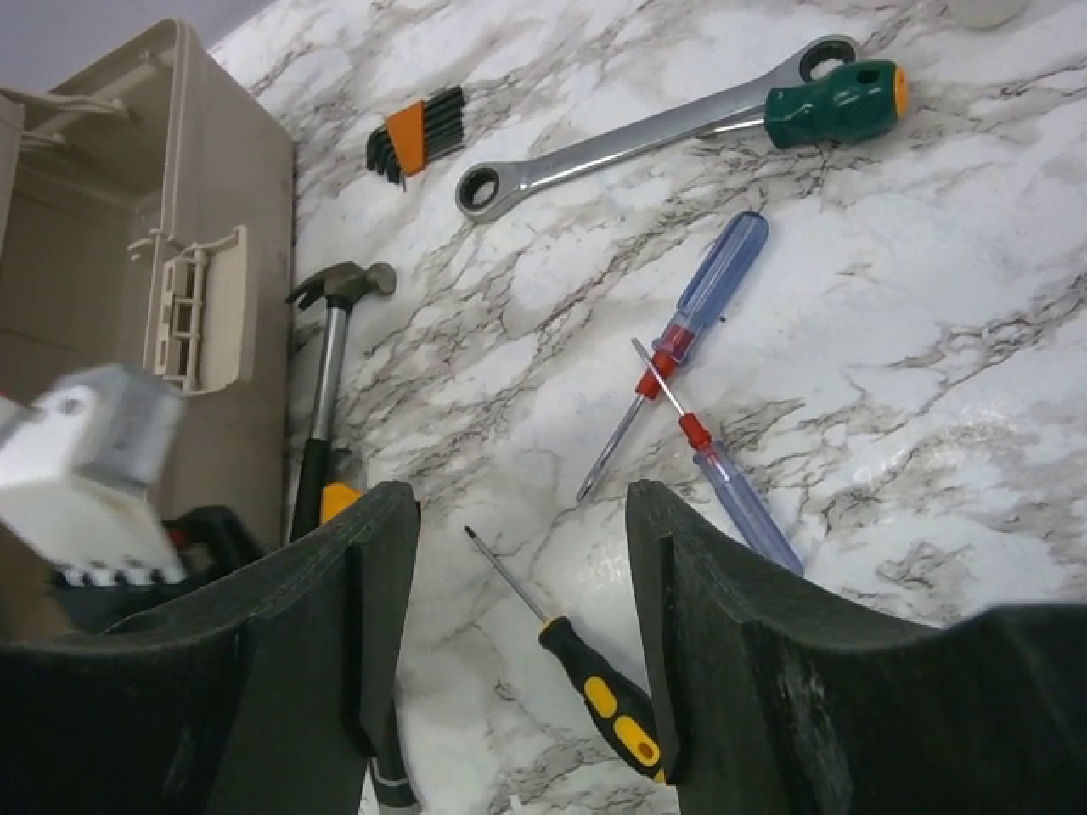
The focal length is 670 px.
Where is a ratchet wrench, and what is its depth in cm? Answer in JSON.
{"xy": [493, 187], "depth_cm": 41.4}
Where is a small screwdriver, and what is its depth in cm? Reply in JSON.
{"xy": [620, 708], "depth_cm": 28.7}
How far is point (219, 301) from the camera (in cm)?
35.9
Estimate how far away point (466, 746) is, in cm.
34.0
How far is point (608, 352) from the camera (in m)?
0.355
